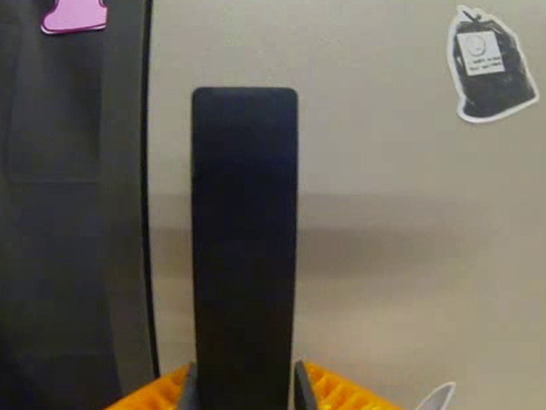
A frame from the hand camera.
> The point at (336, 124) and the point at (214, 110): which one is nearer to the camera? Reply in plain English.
Of the point at (214, 110) and the point at (336, 124), the one nearer the lens is the point at (214, 110).
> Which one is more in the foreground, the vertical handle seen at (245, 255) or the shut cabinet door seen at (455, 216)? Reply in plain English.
Of the vertical handle seen at (245, 255) and the shut cabinet door seen at (455, 216), the camera is closer to the vertical handle.
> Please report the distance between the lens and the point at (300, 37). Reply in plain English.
Along the camera's viewing axis, the point at (300, 37) is 12.7 cm out.
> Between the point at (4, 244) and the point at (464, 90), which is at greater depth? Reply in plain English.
Between the point at (4, 244) and the point at (464, 90), the more distant from the lens is the point at (4, 244).
